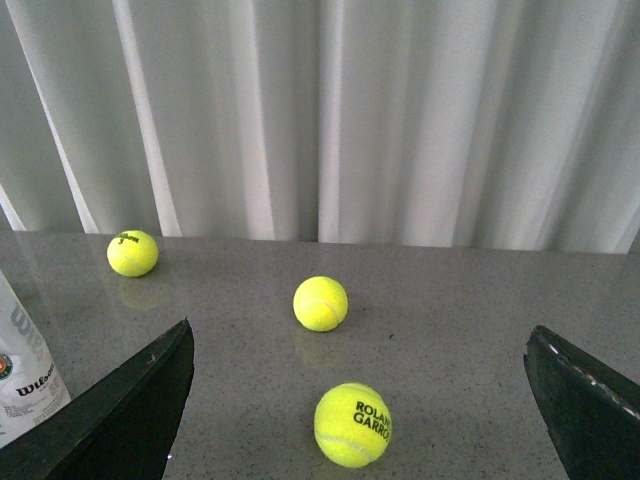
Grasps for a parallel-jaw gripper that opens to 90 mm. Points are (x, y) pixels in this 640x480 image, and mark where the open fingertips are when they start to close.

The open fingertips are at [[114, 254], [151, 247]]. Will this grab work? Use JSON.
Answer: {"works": false, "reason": "too_narrow"}

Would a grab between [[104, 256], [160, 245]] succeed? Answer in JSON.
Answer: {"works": true}

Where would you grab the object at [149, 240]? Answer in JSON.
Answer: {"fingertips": [[105, 265], [163, 245]]}

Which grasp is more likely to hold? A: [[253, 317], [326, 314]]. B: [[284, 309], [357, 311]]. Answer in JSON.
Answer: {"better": "B", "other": "finger_hits_object"}

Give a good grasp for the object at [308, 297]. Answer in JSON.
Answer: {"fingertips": [[291, 314], [349, 298]]}

